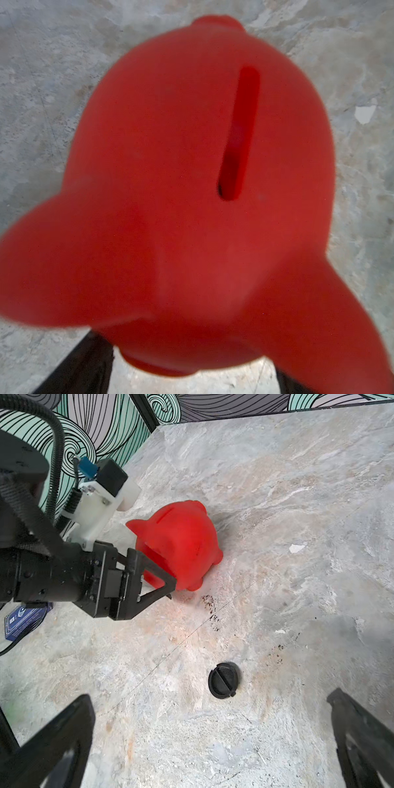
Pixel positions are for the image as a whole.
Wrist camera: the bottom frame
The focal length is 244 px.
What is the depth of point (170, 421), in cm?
74.4
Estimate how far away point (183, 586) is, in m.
0.323
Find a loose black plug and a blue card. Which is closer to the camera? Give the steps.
Loose black plug: at (224, 680), depth ≈ 27.5 cm
Blue card: at (24, 619), depth ≈ 45.7 cm
Depths: 27.5 < 45.7
Closer to the camera: loose black plug
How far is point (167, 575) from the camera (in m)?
0.298
